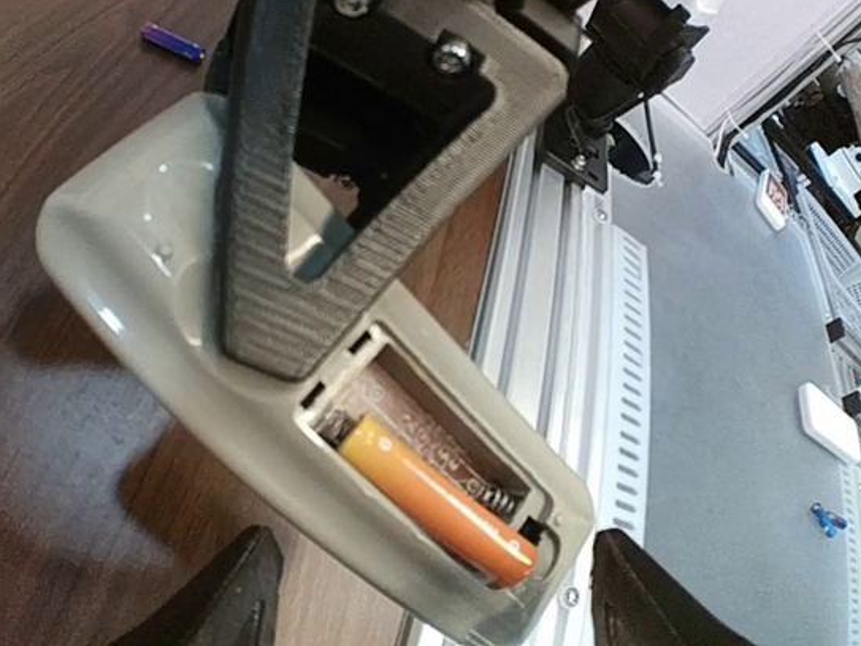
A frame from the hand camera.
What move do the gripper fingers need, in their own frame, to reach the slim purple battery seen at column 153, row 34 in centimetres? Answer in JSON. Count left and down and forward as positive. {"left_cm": 17.1, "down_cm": -11.1, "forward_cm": 24.4}
